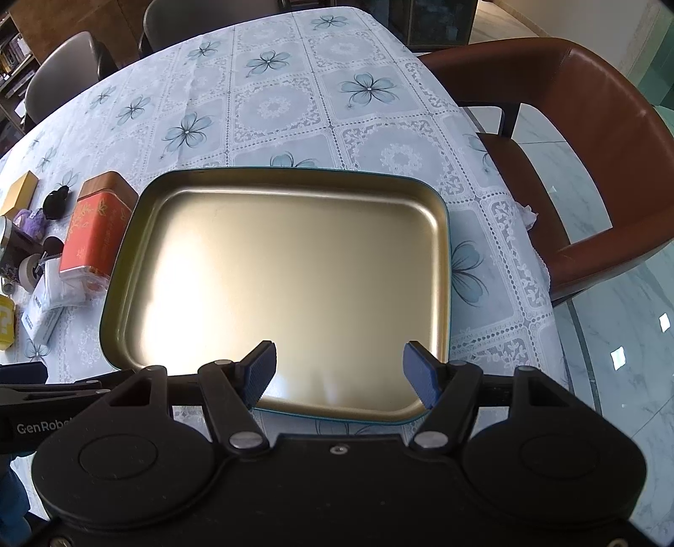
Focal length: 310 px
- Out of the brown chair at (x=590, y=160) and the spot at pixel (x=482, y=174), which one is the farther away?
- Depth comparison of the brown chair at (x=590, y=160) and the spot at pixel (x=482, y=174): the farther is the brown chair at (x=590, y=160).
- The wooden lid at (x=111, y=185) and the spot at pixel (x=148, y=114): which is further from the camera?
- Comparing the wooden lid at (x=111, y=185) with the spot at pixel (x=148, y=114), the object at greater depth is the spot at pixel (x=148, y=114).
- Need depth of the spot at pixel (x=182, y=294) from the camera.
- Along the camera's viewing axis, the spot at pixel (x=182, y=294) is 268 millimeters out.
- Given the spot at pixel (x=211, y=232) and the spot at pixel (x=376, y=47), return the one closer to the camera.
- The spot at pixel (x=211, y=232) and the spot at pixel (x=376, y=47) differ in depth, and the closer of them is the spot at pixel (x=211, y=232).
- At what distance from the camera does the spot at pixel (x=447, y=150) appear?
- Seen from the camera, the spot at pixel (x=447, y=150) lies at a depth of 317 millimeters.
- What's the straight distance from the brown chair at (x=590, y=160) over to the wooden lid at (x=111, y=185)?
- The direct distance between the brown chair at (x=590, y=160) and the wooden lid at (x=111, y=185) works out to 837 millimeters.
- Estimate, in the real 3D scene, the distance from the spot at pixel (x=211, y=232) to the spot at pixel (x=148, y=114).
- The straight-line distance between the spot at pixel (x=211, y=232) and the spot at pixel (x=148, y=114) is 295 millimeters.
